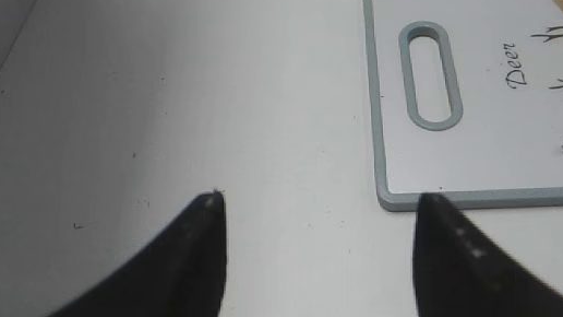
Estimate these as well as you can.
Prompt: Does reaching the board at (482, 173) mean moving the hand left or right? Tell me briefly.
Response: Right.

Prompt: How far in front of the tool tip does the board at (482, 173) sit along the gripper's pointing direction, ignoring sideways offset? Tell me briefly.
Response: 21.5 cm.

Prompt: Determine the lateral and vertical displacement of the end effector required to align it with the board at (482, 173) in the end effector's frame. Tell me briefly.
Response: Shift 11.3 cm right and 10.9 cm down.

